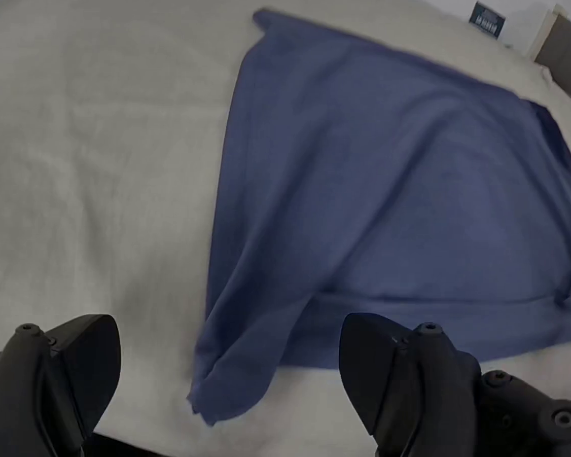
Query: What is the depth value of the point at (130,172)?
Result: roughly 190 mm
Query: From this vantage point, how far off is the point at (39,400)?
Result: roughly 40 mm
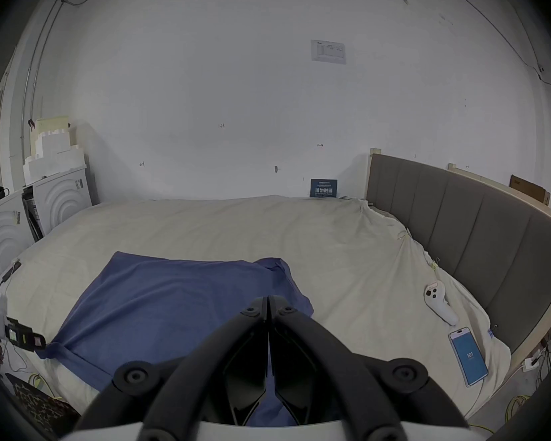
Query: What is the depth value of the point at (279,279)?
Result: roughly 467 mm
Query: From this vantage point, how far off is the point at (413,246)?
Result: roughly 541 mm
